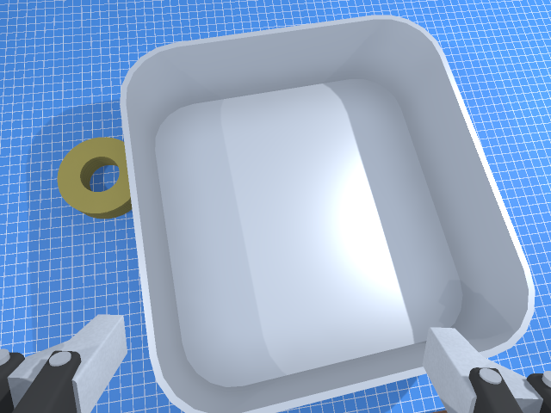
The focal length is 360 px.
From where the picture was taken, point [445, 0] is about forty centimetres away.
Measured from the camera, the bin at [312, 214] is thirty-two centimetres away.
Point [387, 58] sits thirty-three centimetres from the camera.
